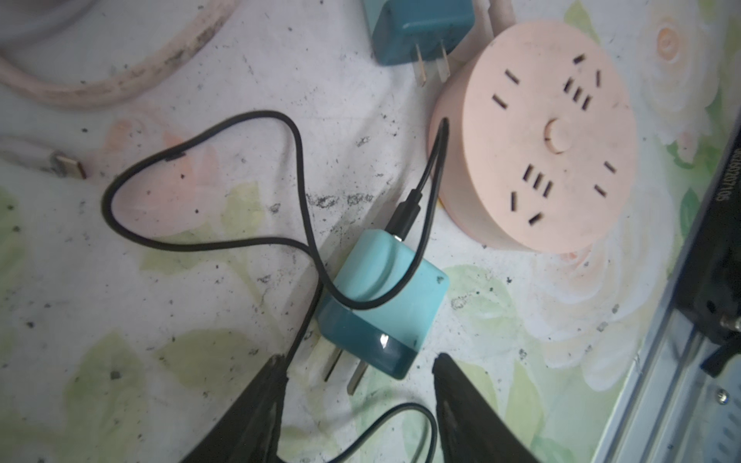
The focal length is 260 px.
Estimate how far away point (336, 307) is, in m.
0.098
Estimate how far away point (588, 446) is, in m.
0.159
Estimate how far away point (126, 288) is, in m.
0.103
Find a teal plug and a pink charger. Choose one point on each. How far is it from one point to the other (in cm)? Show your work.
Teal plug: at (418, 29), depth ≈ 10.7 cm
Pink charger: at (538, 176), depth ≈ 11.8 cm
Difference across the image ≈ 7.9 cm
Depth difference = 11.8 - 10.7 = 1.1 cm
Straight-line distance = √(difference across the image² + depth difference²) = √(7.9² + 1.1²) = 8.0 cm
